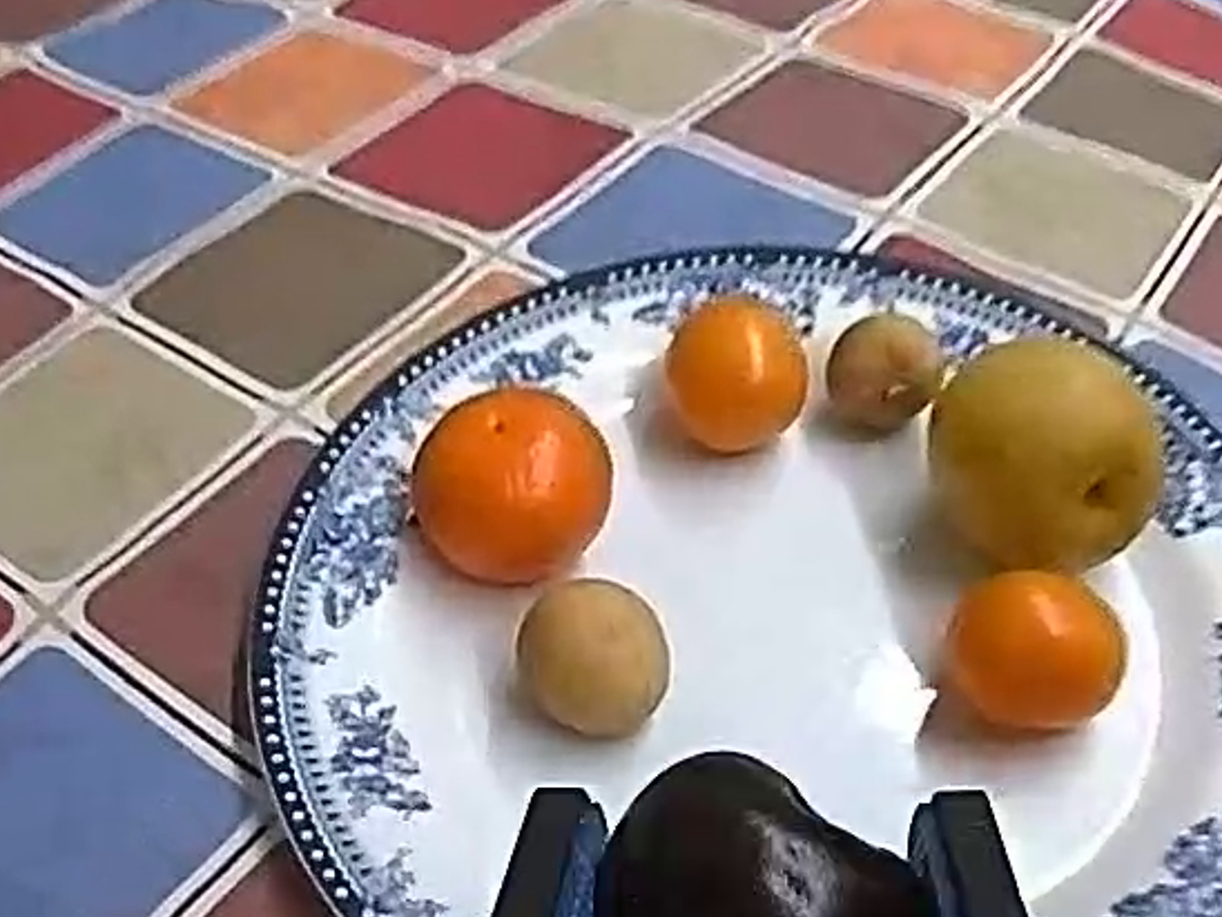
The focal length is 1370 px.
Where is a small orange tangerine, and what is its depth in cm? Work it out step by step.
Location: (741, 362)
Edge pixels: (735, 297), (735, 454)
Apparent size = 454 - 297 = 157 px
Actual size: about 3.4 cm
Distance = focal length * actual size / apparent size = 1370 * 3.4 / 157 = 29.7 cm
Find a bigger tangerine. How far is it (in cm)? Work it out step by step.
Location: (518, 462)
Edge pixels: (411, 485), (612, 485)
Apparent size = 612 - 411 = 201 px
Actual size: about 3.9 cm
Distance = focal length * actual size / apparent size = 1370 * 3.9 / 201 = 26.6 cm
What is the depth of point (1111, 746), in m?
0.256
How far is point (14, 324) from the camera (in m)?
0.325
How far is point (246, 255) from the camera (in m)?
0.350
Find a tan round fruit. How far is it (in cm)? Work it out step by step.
Location: (592, 654)
Edge pixels: (593, 578), (593, 737)
Apparent size = 737 - 578 = 159 px
Actual size: about 2.8 cm
Distance = focal length * actual size / apparent size = 1370 * 2.8 / 159 = 24.1 cm
